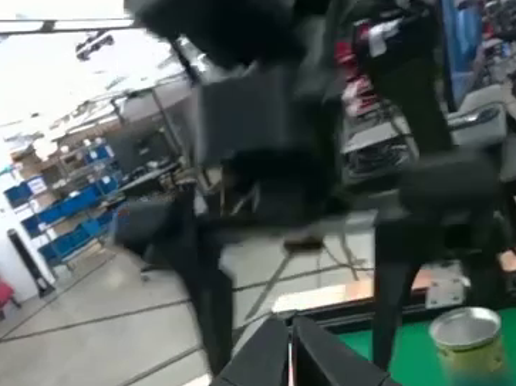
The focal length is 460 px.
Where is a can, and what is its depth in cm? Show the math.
Location: (465, 329)
Endpoints: (444, 368), (505, 355)
Apparent size = sqrt((505 - 444)**2 + (368 - 355)**2) = 62 px
Physical size ~ 6.0 cm
Depth = focal length * physical size / apparent size = 460 * 6.0 / 62 = 44.5 cm
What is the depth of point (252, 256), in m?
4.168
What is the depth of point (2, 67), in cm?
506.9
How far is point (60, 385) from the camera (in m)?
3.284
